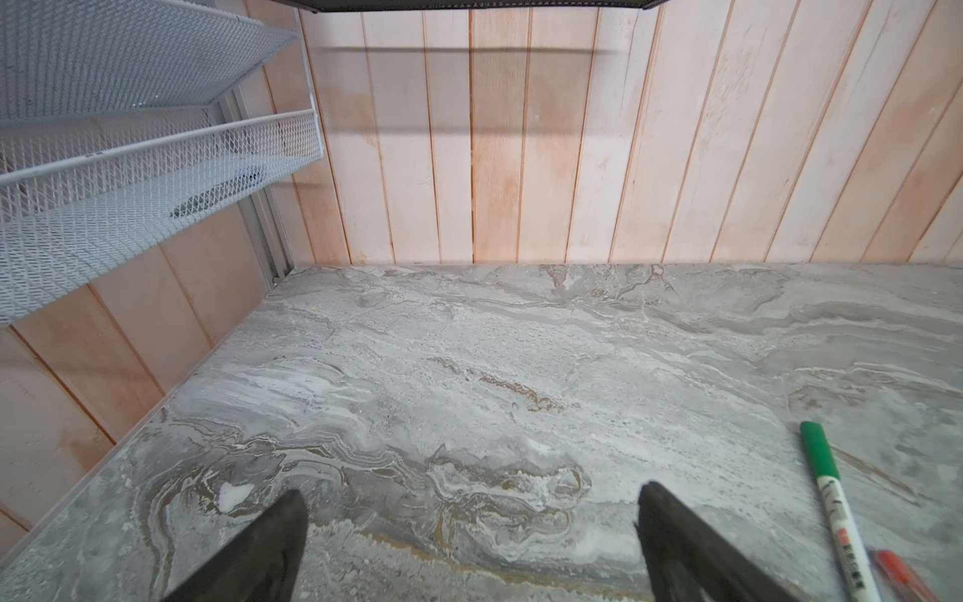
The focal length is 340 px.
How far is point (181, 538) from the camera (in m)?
0.192
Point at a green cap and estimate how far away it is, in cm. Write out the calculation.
Position in the image: (814, 435)
Edge pixels: (808, 421), (826, 475)
Size in the image = √((826 - 808)² + (475 - 421)²) = 57 px
True size ≈ 3.5 cm
Distance = focal length · true size / size in the image = 340 · 3.5 / 57 = 20.9 cm
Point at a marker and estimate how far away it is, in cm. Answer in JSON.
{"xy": [850, 553], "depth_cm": 17.9}
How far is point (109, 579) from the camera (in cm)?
17.7
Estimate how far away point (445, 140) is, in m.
0.422
